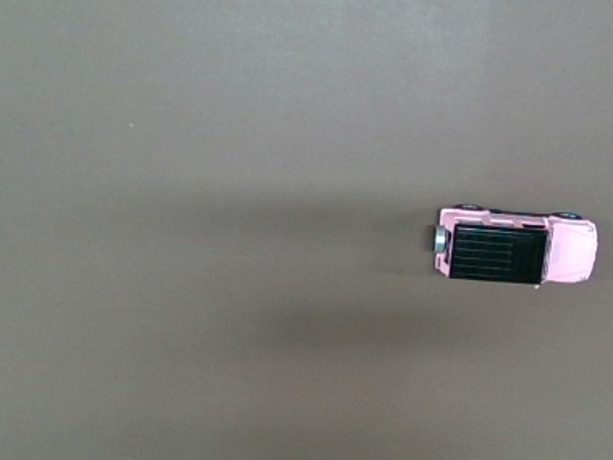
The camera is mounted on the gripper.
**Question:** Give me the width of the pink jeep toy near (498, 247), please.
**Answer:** About 53 millimetres.

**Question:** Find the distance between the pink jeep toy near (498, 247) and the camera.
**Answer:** About 462 millimetres.

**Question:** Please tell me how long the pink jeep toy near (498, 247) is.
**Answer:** About 125 millimetres.

